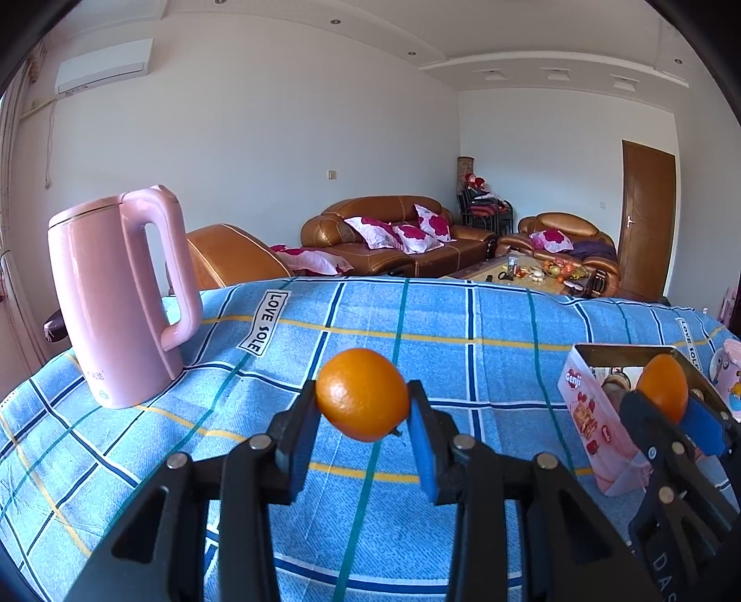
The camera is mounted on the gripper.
(1) To move the blue checked cloth at <487, 350> closer to the middle of the picture, which way would it have to go, left or right?
Solution: left
(2) Suppose a leash fixed at the camera lets a toy go as far as the orange at <361, 389> at most. Could the toy get to the tall pink kettle?
Solution: no
(3) Does nudging the orange at <361, 389> on its right side, as the camera sees it, move it farther or closer, relative to the tall pink kettle?
Solution: closer
(4) Someone told to hand over the right one of the orange at <361, 389> and the tall pink kettle, as seen in this photo, gives the orange at <361, 389>. Was that wrong?
Solution: no
